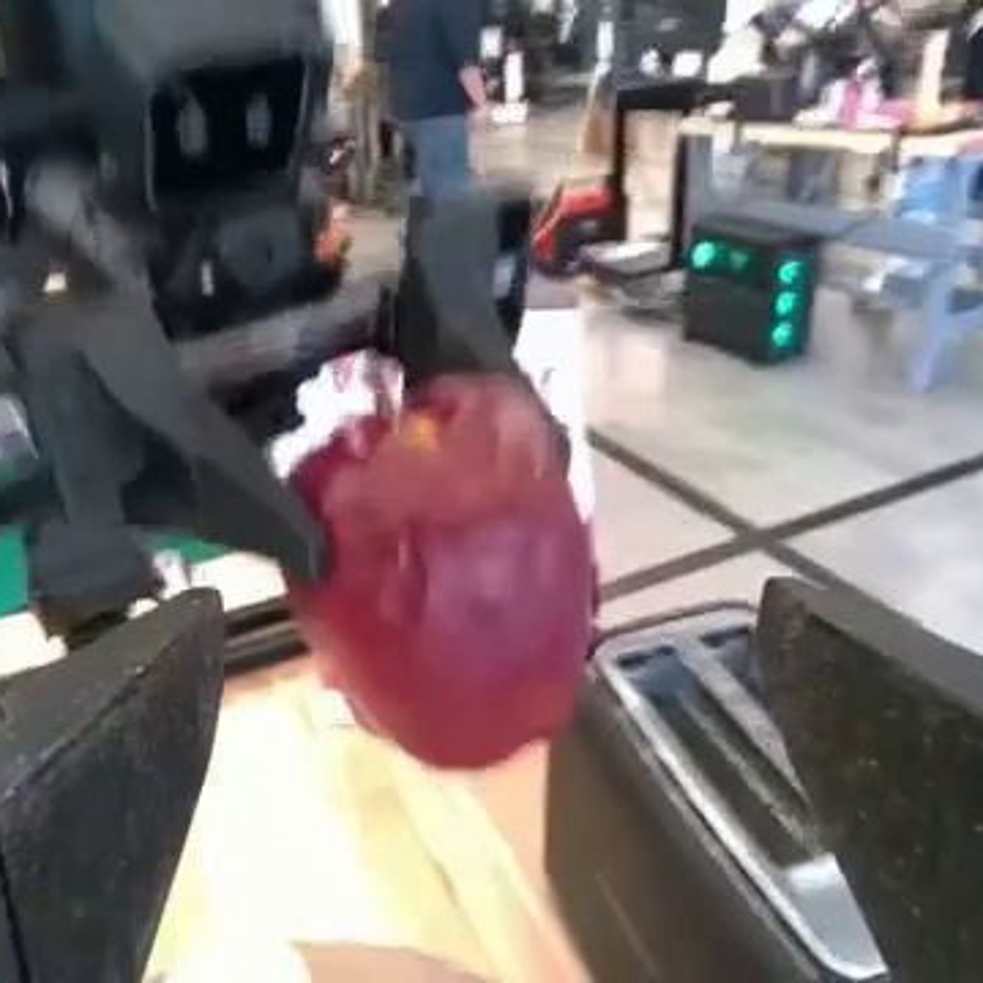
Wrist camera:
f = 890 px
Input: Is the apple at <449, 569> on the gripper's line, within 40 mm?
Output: Yes
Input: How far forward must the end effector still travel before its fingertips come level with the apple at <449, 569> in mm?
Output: 58 mm
